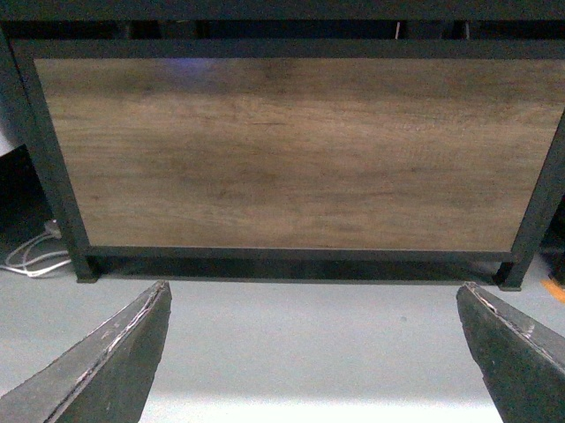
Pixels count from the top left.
Relative to the camera, is the spot at (534, 407) farther off than the spot at (243, 194)? True or false?
false
What's the straight distance from the spot at (243, 194) over to the spot at (526, 175)?
56.2 cm
How far away from the viewer does the spot at (526, 175) sit?
68.4 cm
what is distance of the spot at (459, 122) to the camera
63.2 cm
How far is the spot at (264, 146) from the spot at (534, 407)?
62.0 cm
